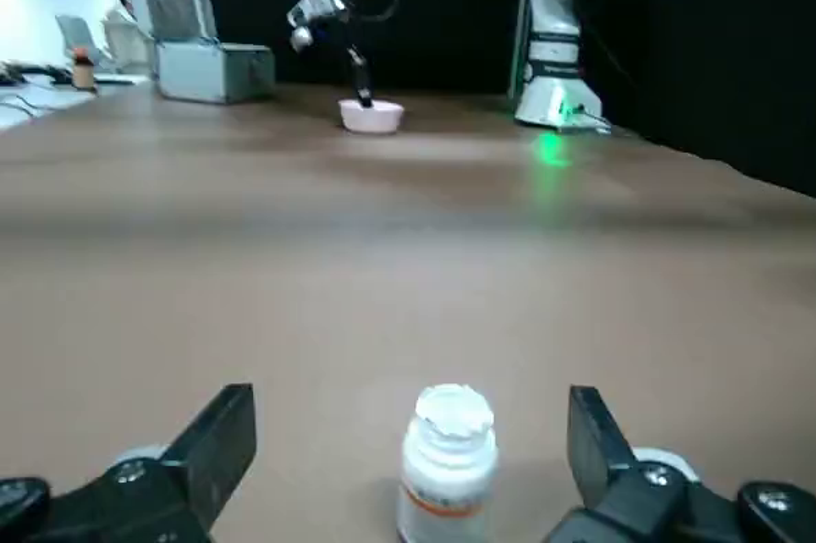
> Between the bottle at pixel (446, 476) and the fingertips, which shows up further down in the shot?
the bottle at pixel (446, 476)
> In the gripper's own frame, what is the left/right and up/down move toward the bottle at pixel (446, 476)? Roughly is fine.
0.01 meters to the right, 0.04 meters down
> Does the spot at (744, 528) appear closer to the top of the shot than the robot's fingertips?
no
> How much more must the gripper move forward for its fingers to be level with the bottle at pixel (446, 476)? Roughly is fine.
0.02 meters
